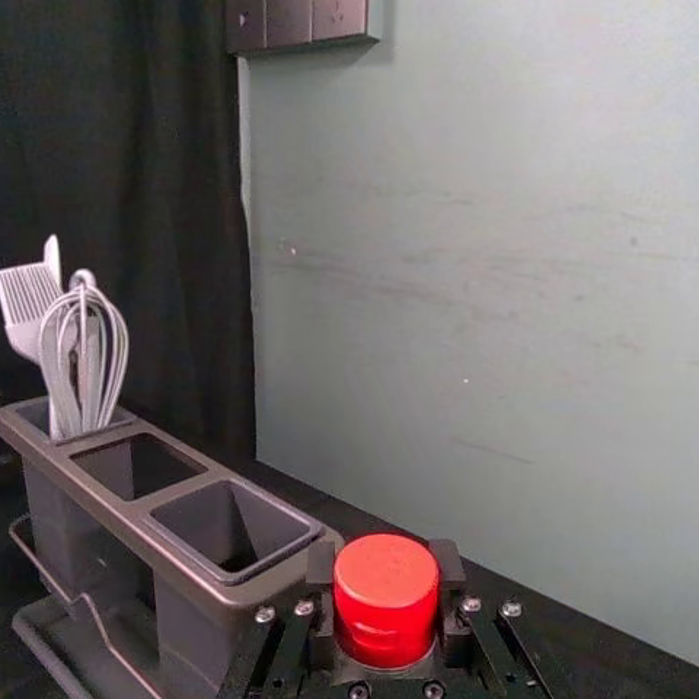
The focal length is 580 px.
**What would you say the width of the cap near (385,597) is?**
I'd put it at 2.4 centimetres.

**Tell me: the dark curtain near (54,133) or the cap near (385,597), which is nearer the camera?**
The cap, it seems.

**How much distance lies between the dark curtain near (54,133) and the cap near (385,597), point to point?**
The distance is about 86.2 centimetres.

